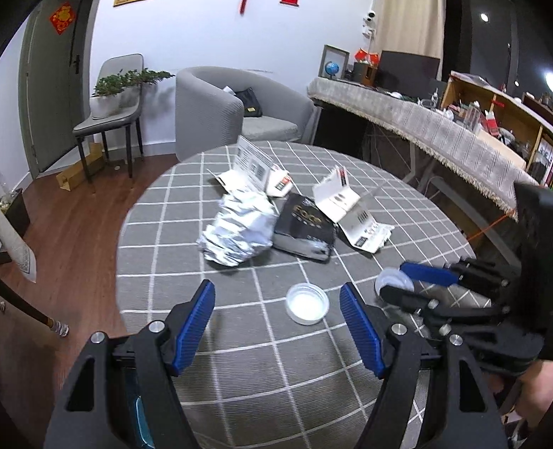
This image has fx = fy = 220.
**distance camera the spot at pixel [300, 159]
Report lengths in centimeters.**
Around 36.3 centimeters

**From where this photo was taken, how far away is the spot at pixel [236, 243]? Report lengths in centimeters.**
Around 15.9 centimeters

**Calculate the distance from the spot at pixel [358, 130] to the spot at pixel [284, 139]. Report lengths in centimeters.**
Around 79.1 centimeters

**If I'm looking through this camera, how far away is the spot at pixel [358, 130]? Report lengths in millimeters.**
Around 1542 millimeters

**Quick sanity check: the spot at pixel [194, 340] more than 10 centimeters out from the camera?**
No

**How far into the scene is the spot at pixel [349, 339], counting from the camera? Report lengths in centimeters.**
Around 13.4 centimeters

